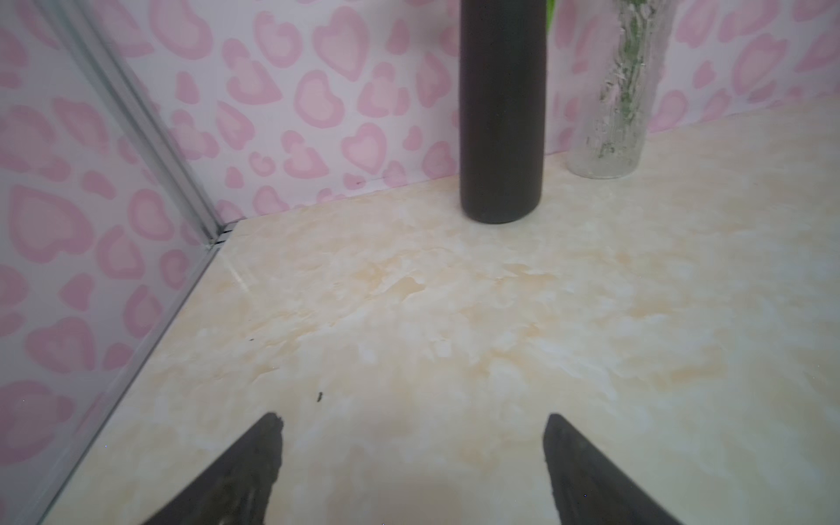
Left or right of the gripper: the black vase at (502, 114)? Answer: right
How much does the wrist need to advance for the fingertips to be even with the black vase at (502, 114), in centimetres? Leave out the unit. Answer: 25.5
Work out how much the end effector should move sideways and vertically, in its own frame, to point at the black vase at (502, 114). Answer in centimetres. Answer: 9.6 to the right / 8.0 up
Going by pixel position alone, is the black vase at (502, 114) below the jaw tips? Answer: no
